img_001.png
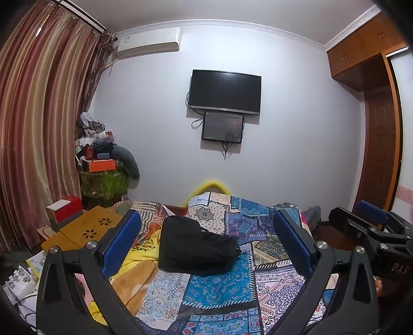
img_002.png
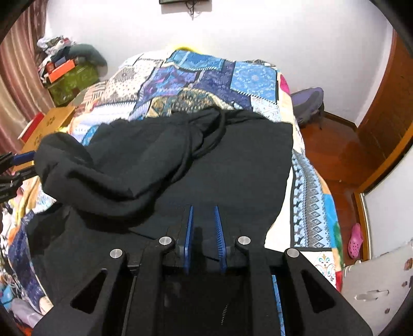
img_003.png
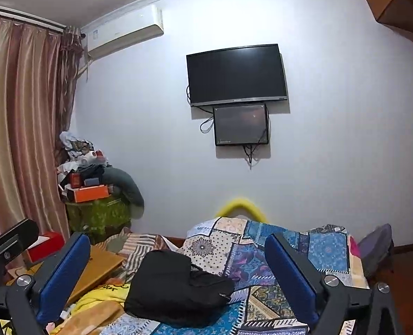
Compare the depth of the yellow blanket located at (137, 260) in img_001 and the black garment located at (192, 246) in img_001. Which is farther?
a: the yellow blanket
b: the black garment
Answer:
b: the black garment
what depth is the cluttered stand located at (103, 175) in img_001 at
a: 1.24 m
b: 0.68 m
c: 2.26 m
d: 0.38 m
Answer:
a: 1.24 m
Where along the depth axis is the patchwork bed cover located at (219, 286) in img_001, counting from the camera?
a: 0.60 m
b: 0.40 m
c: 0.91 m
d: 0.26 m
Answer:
b: 0.40 m
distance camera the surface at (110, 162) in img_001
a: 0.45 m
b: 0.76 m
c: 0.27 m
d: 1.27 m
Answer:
d: 1.27 m
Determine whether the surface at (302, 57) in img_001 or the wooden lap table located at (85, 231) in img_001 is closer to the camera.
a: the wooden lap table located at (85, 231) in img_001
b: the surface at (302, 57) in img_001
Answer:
a: the wooden lap table located at (85, 231) in img_001
